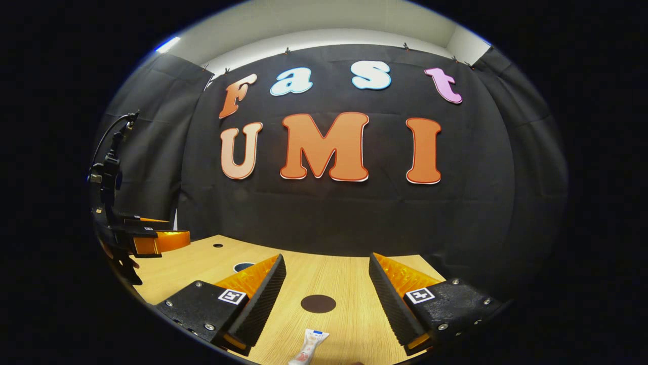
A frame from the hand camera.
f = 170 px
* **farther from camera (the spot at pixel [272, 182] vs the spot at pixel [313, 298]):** spot at pixel [272, 182]
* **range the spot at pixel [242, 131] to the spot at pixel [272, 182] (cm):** 36.3
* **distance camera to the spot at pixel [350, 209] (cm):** 63.3
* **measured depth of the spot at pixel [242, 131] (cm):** 70.6
